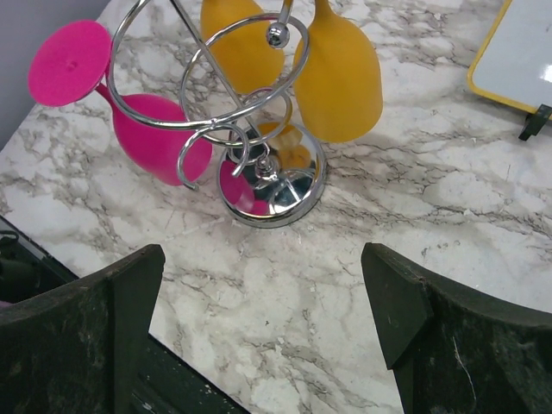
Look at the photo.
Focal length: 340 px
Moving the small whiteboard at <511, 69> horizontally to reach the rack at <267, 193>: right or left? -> Left.
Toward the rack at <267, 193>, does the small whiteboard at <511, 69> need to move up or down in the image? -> Down.
